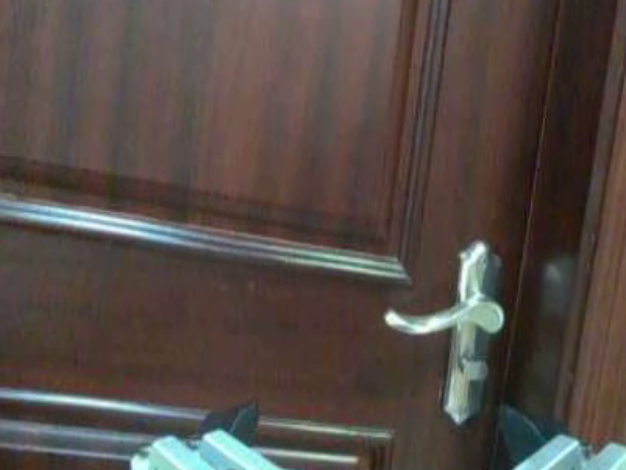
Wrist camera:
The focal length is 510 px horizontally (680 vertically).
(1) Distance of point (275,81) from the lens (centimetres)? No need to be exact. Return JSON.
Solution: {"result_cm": 49}
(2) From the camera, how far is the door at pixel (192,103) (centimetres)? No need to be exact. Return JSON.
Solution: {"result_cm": 49}
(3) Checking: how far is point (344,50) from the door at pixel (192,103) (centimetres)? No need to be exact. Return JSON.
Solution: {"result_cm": 15}
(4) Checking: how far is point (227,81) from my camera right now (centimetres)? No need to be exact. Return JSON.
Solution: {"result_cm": 48}
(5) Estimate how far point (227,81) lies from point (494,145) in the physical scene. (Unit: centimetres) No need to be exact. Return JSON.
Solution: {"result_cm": 27}
